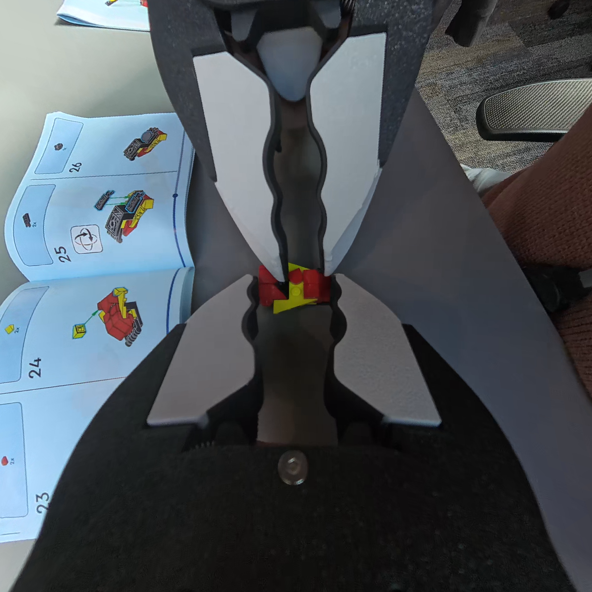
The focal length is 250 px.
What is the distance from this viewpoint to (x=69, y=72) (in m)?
0.20

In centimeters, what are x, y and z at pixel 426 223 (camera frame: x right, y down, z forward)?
(8.6, -4.8, 16.3)

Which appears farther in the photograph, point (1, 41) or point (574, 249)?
point (1, 41)

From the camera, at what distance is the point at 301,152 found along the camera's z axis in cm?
17.9

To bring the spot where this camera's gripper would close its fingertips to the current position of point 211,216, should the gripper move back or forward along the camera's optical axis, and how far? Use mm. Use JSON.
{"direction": "forward", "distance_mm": 23}

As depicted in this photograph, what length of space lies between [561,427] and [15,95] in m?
0.43

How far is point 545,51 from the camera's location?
3.877ft

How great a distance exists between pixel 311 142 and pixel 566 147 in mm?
158

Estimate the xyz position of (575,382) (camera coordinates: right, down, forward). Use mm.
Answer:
(154, 48, 137)

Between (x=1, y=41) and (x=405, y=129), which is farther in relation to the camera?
(x=1, y=41)

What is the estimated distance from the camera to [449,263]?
156 millimetres

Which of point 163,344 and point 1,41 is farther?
point 1,41

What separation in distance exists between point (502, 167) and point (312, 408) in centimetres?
134.8

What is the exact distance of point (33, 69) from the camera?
202mm

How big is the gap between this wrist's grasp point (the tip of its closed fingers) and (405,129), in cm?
14.5

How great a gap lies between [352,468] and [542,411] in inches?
5.92

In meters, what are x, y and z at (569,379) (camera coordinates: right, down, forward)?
(0.152, 0.046, 0.137)

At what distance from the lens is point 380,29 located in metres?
0.08

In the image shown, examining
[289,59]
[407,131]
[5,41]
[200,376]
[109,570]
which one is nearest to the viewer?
[109,570]

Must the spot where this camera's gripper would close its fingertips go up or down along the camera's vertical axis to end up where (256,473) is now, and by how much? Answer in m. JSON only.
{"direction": "down", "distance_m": 0.044}

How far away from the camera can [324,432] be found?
0.13 meters

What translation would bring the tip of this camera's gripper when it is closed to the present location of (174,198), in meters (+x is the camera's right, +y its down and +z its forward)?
(-0.074, -0.050, 0.009)

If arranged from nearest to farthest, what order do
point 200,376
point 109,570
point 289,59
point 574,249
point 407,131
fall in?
point 109,570
point 200,376
point 289,59
point 574,249
point 407,131

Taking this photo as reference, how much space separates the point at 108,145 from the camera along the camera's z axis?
0.571ft

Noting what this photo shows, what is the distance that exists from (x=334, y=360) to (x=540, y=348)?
0.14 metres

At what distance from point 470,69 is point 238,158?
5.524 ft

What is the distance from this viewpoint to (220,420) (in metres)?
0.07
